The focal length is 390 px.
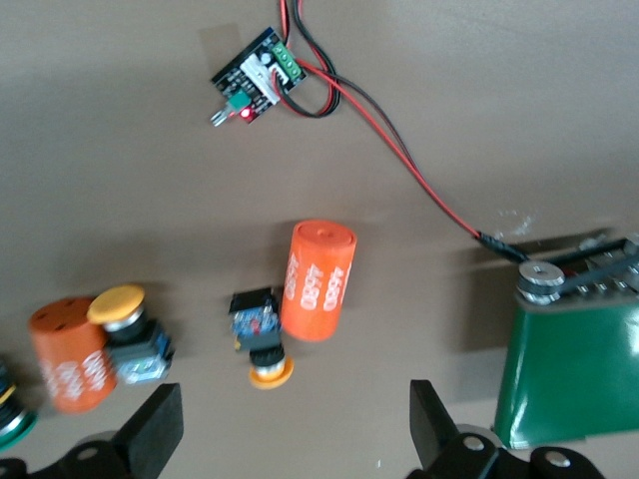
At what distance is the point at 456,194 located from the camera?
0.973 ft

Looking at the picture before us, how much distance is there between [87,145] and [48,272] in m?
0.111

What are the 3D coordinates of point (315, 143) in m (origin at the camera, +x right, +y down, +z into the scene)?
(-0.005, -0.070, 0.269)

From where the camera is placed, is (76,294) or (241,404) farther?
(241,404)

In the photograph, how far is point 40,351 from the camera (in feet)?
0.917

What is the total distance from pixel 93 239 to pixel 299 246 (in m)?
0.155

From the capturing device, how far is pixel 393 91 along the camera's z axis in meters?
0.258

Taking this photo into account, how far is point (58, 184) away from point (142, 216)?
57 millimetres

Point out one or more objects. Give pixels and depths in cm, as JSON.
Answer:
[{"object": "small circuit board", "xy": [255, 79], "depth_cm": 23.7}, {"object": "orange cylinder", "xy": [318, 280], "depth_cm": 26.8}]

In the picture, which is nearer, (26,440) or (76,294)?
(76,294)

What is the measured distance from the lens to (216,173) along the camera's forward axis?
0.889ft

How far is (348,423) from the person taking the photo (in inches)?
15.91

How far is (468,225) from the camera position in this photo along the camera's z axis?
1.017ft

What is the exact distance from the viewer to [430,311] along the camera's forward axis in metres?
0.347

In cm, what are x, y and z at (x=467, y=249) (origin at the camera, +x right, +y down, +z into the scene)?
(12.1, 0.5, 32.1)

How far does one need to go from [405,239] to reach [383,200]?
4.0 centimetres

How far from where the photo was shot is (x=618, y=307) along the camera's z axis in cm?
27.3
